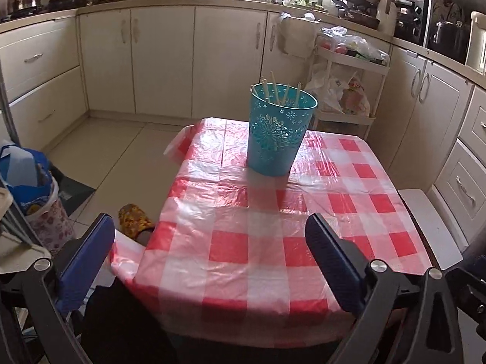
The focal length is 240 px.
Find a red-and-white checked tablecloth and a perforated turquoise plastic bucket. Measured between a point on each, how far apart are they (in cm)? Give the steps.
Red-and-white checked tablecloth: pixel (248, 245), depth ≈ 32.9 cm
Perforated turquoise plastic bucket: pixel (277, 133), depth ≈ 41.1 cm
Offset across the image ≈ 18.2 cm
Depth offset = 41.1 - 32.9 = 8.2 cm
Straight-line distance = sqrt(offset across the image^2 + depth offset^2) = sqrt(18.2^2 + 8.2^2) = 20.0 cm
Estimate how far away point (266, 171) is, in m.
0.470
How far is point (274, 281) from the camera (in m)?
0.275
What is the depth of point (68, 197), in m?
0.915
